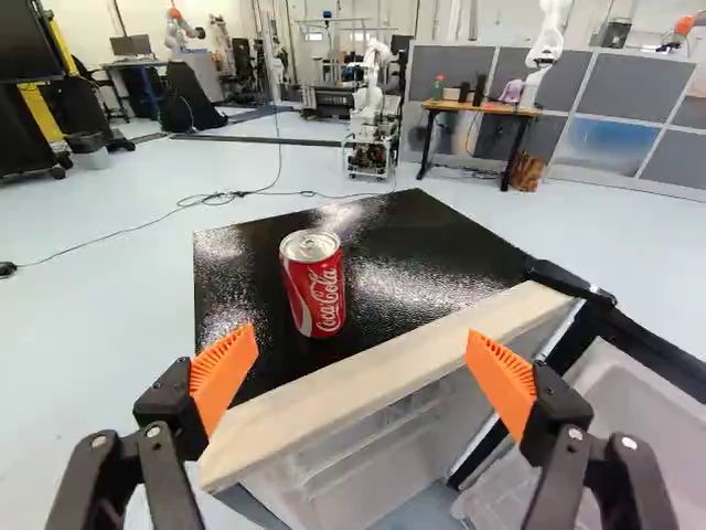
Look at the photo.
The overall length of the red drink can at pixel (314, 286) works out to 11 cm.
The estimated width of the red drink can at pixel (314, 286) is 5 cm.
